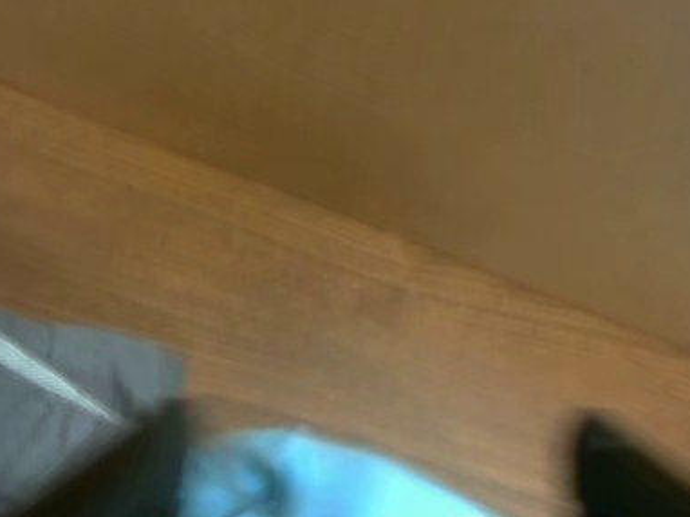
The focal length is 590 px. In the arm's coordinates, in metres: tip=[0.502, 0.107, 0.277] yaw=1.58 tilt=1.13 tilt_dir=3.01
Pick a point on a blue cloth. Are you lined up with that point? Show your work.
Blue cloth: pixel (282, 488)
Where the gripper would land if it went straight down: below the picture
Gap right in the picture ≈ 0.025 m
Gap up in the picture ≈ 0.055 m
Picture right, in the arm's axes = (cos(yaw), sin(yaw)) = (cos(1.58), sin(1.58)) = (-0.009, 1.000)
Picture up, in the arm's axes = (-sin(yaw), cos(yaw)) = (-1.000, -0.009)
Move = gap right × picture right + gap up × picture up = 0.025 × (-0.009, 1.000) + 0.055 × (-1.000, -0.009) = (-0.055, 0.025) m
New position = tip + move = (0.502, 0.107) + (-0.055, 0.025) = (0.447, 0.132) m
Distance to move = √((-0.055)² + 0.025²) = 0.060 m
Lined up (within 0.02 m)? 0.060 ≥ 0.02, so no
